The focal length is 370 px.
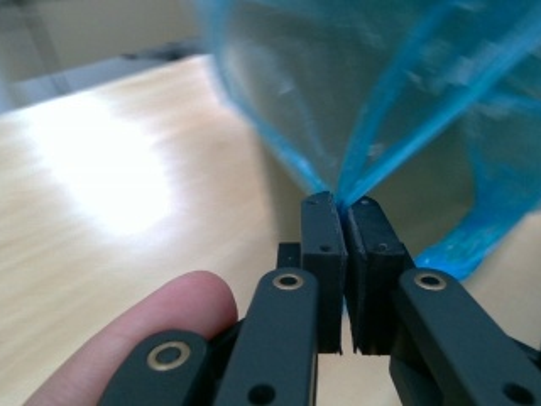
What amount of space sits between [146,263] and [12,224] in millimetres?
130

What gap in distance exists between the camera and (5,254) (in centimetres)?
28.9

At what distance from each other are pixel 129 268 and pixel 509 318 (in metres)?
0.254

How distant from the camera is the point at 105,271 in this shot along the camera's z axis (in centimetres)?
26.8

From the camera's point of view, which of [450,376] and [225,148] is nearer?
[450,376]

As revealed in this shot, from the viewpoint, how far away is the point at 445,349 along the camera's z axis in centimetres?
5.3

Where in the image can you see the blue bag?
(452, 109)

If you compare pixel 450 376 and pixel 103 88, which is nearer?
pixel 450 376

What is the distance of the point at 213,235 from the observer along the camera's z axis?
28.7 cm

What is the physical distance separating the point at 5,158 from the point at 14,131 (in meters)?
0.059

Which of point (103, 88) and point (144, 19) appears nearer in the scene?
point (103, 88)

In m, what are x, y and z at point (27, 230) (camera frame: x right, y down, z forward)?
(-0.191, 0.022, 0.308)

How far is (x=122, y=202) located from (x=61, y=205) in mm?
52

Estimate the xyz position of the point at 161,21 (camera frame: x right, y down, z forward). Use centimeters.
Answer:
(-47.9, -80.8, 167.2)

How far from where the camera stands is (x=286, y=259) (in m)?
0.092

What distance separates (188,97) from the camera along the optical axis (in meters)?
0.481

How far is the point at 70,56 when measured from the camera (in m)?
1.505

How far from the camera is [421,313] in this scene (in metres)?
0.060
